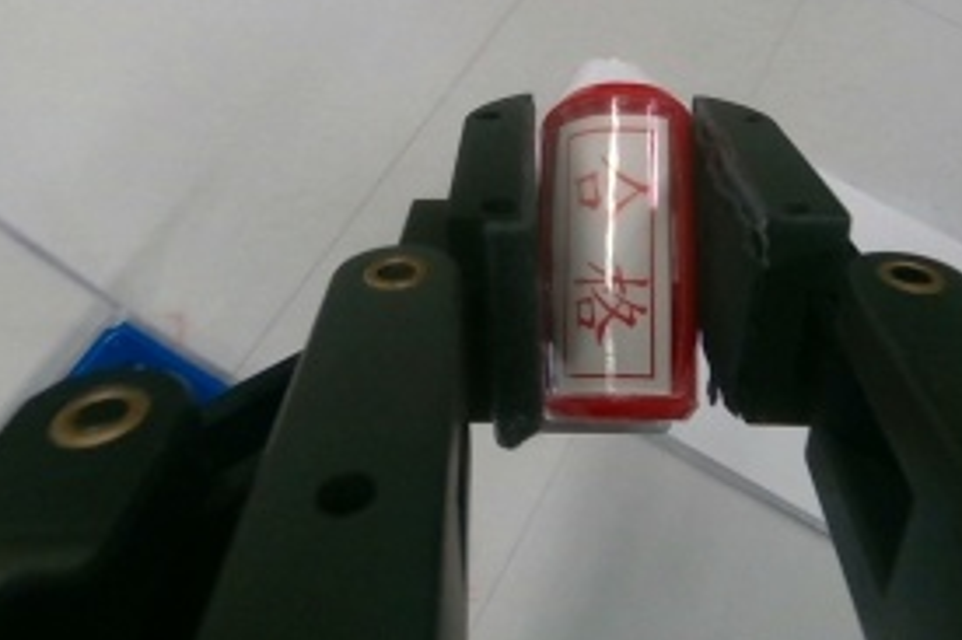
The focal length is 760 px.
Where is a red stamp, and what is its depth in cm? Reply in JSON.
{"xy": [617, 274], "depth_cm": 10.2}
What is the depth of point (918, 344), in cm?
6.9
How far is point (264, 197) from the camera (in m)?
0.237
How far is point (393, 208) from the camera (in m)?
0.240
